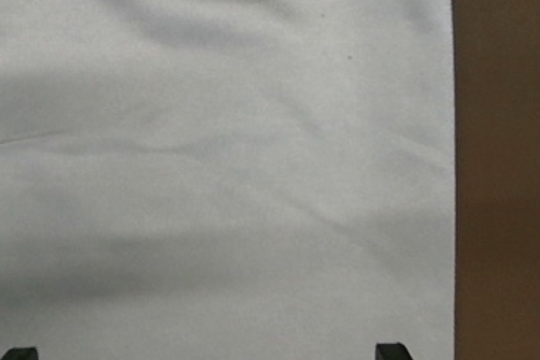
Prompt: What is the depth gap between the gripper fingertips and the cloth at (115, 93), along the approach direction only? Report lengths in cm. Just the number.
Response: 12.6

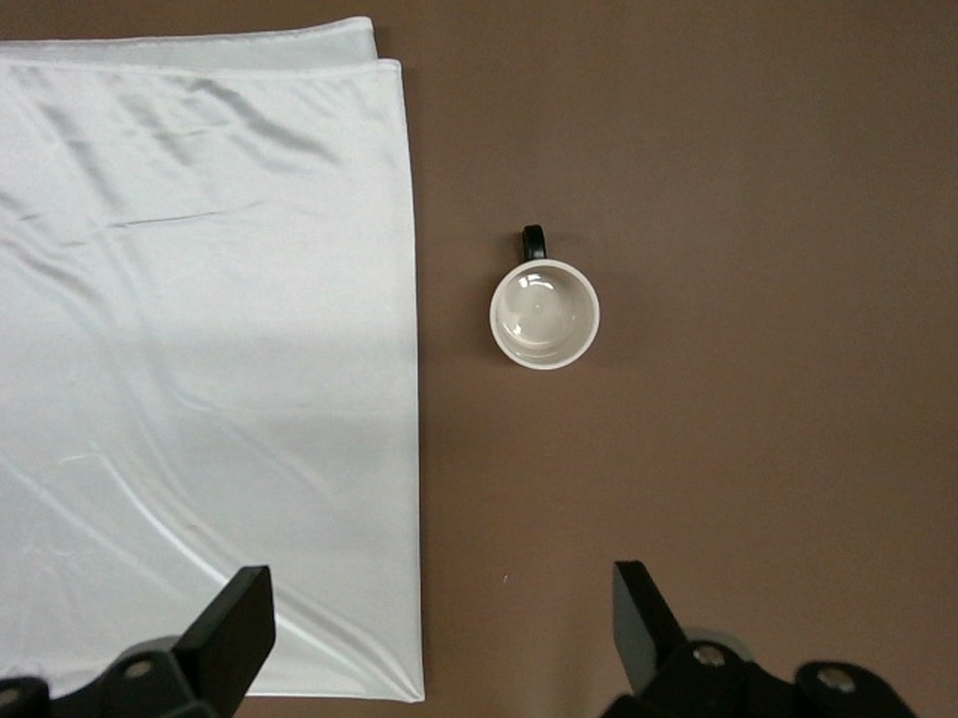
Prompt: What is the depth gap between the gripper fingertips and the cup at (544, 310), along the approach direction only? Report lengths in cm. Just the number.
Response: 42.7

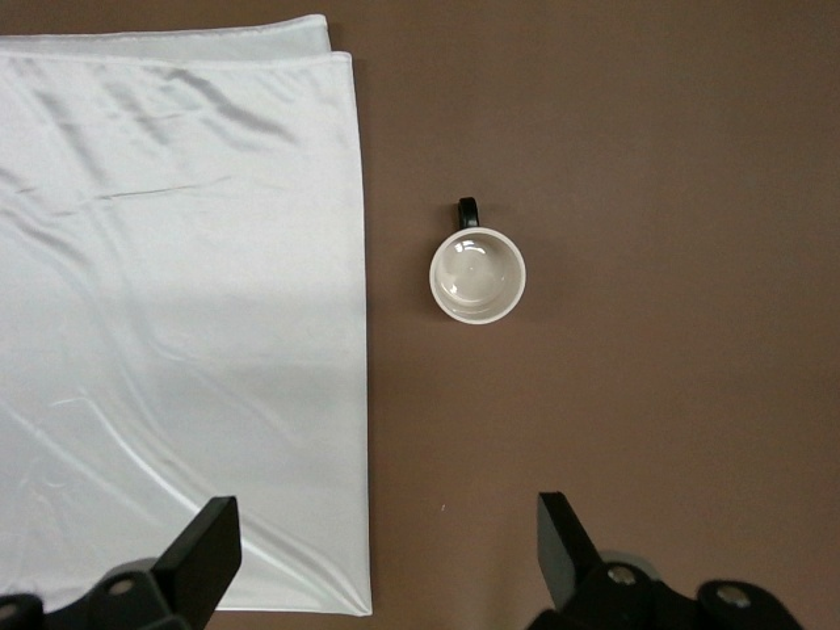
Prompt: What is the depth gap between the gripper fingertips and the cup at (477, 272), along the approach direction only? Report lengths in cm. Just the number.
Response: 42.7

